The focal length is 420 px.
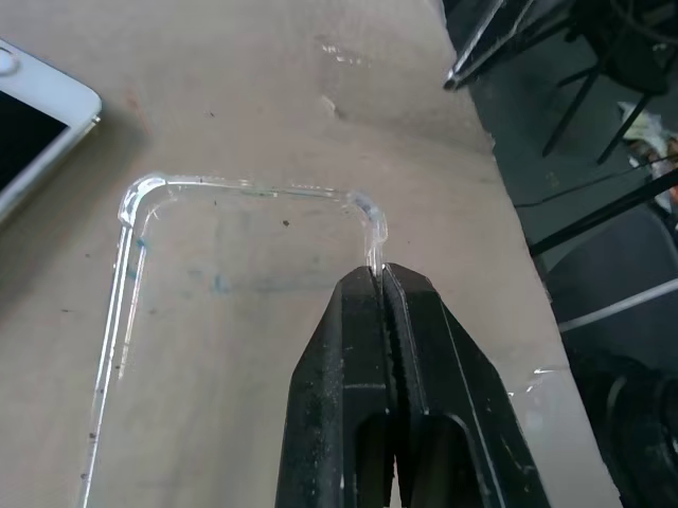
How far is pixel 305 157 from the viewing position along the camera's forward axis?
0.491ft

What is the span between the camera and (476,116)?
21.3cm

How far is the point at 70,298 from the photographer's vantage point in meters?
0.099

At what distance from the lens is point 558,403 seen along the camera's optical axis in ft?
0.493

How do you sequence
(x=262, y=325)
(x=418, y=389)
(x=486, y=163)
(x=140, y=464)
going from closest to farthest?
(x=418, y=389), (x=140, y=464), (x=262, y=325), (x=486, y=163)

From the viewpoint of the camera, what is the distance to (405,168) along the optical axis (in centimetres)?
17.0

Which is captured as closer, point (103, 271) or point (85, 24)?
point (103, 271)

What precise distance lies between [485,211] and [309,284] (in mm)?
95

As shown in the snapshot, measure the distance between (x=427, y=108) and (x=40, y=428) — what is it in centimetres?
18.5

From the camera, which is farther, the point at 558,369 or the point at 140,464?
the point at 558,369

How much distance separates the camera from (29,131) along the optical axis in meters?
0.106

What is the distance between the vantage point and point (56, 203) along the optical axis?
0.350 ft

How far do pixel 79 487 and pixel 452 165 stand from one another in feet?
0.555

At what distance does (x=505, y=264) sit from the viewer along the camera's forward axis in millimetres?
172

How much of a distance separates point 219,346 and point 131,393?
23 mm

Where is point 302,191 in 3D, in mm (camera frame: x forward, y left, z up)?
(142, 12, 22)

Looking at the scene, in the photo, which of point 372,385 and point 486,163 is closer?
point 372,385

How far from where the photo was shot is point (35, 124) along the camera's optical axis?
0.353 feet

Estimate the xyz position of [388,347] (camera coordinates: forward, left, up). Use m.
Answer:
(0.068, -0.008, -0.015)

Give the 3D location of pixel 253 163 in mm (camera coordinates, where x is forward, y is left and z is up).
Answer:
(138, 28, 31)

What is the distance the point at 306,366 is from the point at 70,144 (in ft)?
0.308

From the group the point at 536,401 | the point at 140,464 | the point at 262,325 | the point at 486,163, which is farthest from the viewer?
the point at 486,163
